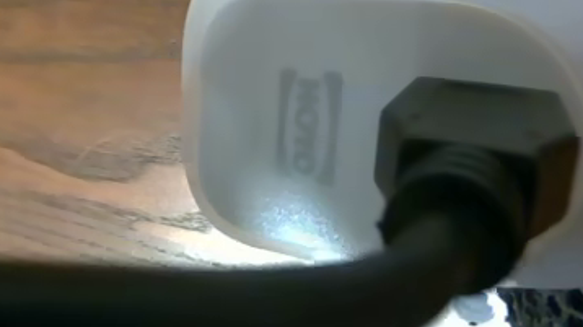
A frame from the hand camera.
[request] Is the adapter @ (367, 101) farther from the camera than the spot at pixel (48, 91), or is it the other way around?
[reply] The spot at pixel (48, 91)
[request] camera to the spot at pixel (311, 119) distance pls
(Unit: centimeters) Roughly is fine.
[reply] 7 centimeters
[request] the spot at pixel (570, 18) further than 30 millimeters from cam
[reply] Yes
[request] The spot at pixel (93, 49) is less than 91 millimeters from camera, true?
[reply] No
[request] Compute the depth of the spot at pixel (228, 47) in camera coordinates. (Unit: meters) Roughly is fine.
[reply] 0.08 meters
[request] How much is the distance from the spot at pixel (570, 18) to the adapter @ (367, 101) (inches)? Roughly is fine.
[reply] 1 inch
